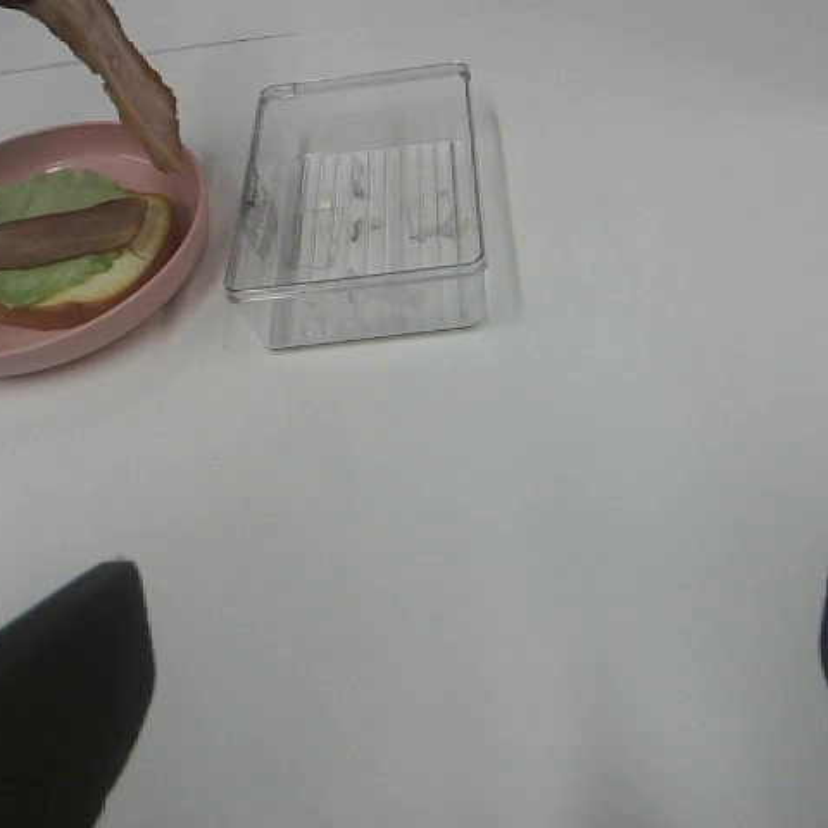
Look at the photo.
Question: I need the approach-axis distance from the fingertips to the bread. Report lengths in inches.
Answer: 14.3

Question: Left or right of the gripper: the bread?
Answer: left

